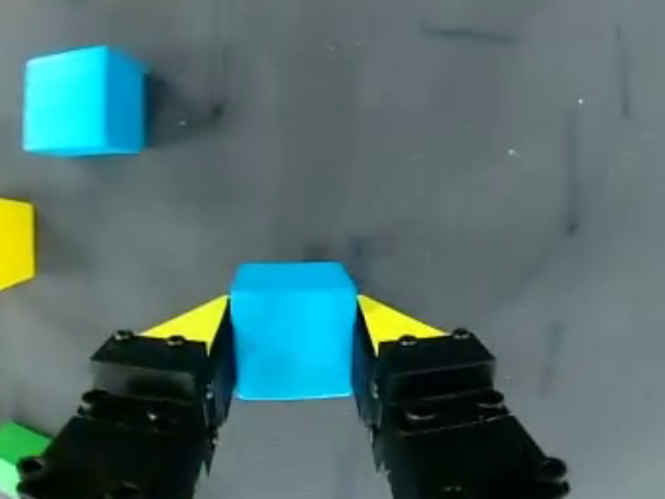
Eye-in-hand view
Question: Along the viewing direction, how far away is the gripped blue cube @ (291, 331) in inches? Answer in JSON.
Answer: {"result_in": 3.8}

Question: Can you tell me which is farther away, the surface at (293, 243) or the surface at (266, 482)? Answer in JSON.
Answer: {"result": "surface at (266, 482)"}

Question: If I'm looking through this camera, how far away is the surface at (452, 255) in inches? Answer in JSON.
Answer: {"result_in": 5.5}

Question: For this image, determine the depth of the surface at (165, 33). Report lengths in inches. Answer in JSON.
Answer: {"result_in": 4.7}

Question: Can you tell how far the surface at (173, 32) is from the camera in inches? Answer in JSON.
Answer: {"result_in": 4.7}

Question: What distance separates the surface at (444, 249) from the camera in inches? Answer in JSON.
Answer: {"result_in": 5.4}

Question: How much distance lies between the gripped blue cube @ (291, 331) and the surface at (444, 249), point to point in inches? Answer in JSON.
Answer: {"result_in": 2.6}

